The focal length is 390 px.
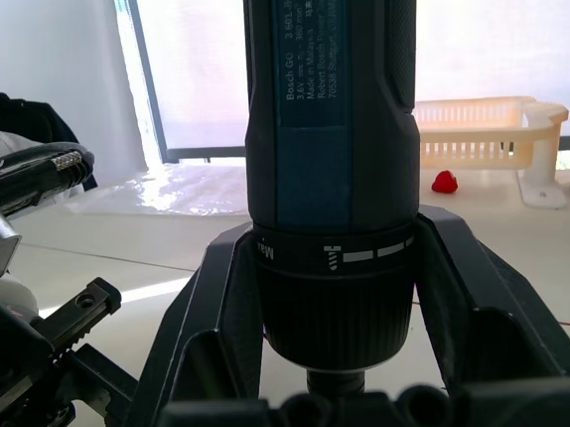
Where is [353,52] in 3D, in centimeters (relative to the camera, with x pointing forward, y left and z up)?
(6.8, -1.2, 2.9)

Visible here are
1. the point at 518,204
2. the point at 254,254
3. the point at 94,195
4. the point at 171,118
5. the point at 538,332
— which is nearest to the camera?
the point at 538,332

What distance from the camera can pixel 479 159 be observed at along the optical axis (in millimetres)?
462

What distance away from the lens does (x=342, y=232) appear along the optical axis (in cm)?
7.4

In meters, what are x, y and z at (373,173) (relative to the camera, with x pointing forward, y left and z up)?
(0.074, -0.017, 0.008)

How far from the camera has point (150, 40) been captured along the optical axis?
0.994m

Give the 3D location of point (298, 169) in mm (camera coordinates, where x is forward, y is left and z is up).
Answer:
(75, -3, 8)

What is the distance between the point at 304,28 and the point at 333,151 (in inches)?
0.89

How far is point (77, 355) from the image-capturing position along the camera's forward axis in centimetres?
13.8

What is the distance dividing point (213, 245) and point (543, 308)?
2.49 inches

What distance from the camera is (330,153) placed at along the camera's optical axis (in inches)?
2.85

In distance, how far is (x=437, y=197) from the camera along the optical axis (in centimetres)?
49.1

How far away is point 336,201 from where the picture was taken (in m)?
0.074

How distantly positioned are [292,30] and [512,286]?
0.059m

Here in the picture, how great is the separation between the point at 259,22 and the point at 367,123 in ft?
0.091

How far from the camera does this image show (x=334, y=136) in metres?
0.072

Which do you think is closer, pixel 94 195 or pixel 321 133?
pixel 321 133

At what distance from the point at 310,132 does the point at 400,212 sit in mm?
24

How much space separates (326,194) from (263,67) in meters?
0.027

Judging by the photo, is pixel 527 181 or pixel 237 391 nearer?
pixel 237 391

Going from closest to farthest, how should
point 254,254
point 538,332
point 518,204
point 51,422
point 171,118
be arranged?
point 538,332 < point 254,254 < point 51,422 < point 518,204 < point 171,118

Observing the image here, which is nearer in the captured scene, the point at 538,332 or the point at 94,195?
the point at 538,332

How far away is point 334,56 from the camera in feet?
0.224
